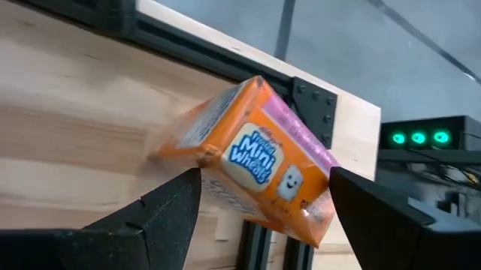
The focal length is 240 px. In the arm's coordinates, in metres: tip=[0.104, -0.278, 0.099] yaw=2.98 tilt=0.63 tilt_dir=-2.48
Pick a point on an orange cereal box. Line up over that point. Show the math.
Orange cereal box: pixel (241, 137)
Spot straight below the gripper: (268, 176)
Gap right in the image: about -0.019 m
Gap up in the image: about 0.016 m
Image right, in the arm's axes = (cos(yaw), sin(yaw)) = (cos(2.98), sin(2.98)) = (-0.987, 0.161)
Image up, in the arm's axes = (-sin(yaw), cos(yaw)) = (-0.161, -0.987)
Move = gap right * image right + gap up * image up = -0.019 * (-0.987, 0.161) + 0.016 * (-0.161, -0.987) = (0.016, -0.019) m
Goal = tip + move = (0.104, -0.278) + (0.016, -0.019) = (0.120, -0.297) m
Distance to move = sqrt(0.016^2 + (-0.019)^2) = 0.025 m
Lined up before moving (within 0.02 m)? 0.025 >= 0.02, so no
